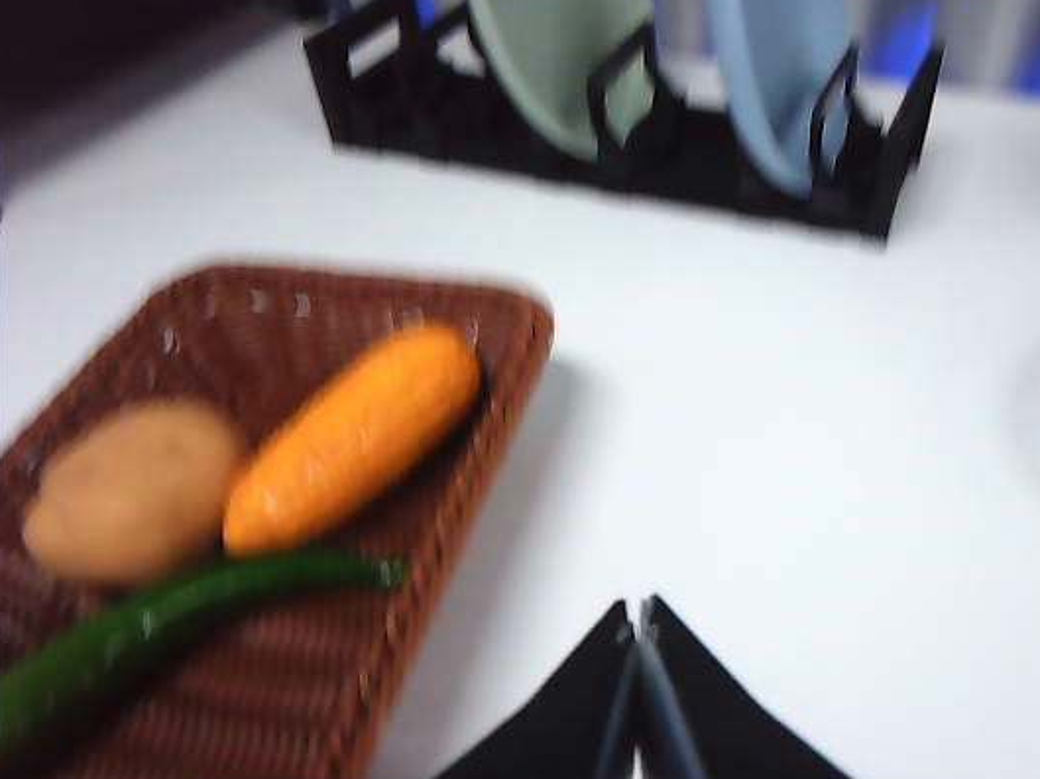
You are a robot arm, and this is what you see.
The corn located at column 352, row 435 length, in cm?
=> Approximately 13.0 cm.
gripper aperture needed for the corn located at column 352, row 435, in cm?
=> Probably around 4.6 cm.
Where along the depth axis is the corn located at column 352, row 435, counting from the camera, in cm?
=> That's 34.2 cm.
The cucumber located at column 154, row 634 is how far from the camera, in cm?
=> The camera is 30.2 cm from the cucumber located at column 154, row 634.
